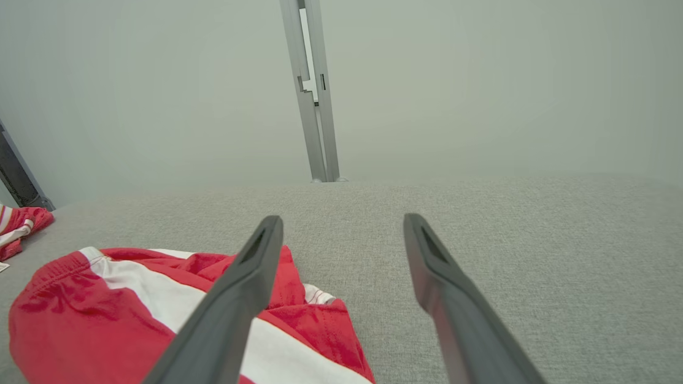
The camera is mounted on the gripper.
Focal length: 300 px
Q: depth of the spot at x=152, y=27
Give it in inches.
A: ~27.3 in
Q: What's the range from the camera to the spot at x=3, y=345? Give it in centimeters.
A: ~24.8 cm
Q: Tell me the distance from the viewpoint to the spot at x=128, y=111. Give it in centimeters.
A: ~79.9 cm
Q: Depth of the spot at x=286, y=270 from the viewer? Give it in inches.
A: ~9.9 in
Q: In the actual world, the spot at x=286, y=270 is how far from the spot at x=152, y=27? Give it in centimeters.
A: ~74.9 cm
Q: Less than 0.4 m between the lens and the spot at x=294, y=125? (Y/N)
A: N
